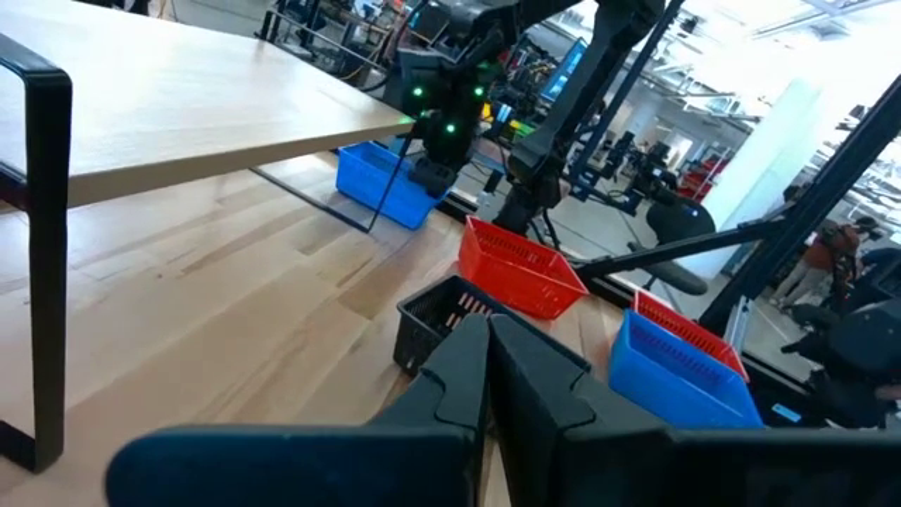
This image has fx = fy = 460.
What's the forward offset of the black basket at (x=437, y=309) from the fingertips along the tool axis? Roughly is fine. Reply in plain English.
Roughly 11in ahead of the tips.
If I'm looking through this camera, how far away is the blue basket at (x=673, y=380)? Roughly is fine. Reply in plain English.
Depth: 18in.
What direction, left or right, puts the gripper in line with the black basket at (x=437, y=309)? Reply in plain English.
Left for the black basket at (x=437, y=309).
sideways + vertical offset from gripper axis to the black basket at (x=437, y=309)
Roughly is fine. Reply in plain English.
The gripper should go 1in left and 5in down.
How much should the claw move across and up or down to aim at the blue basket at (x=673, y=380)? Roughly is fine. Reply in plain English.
Move the gripper 8in right and 9in down.
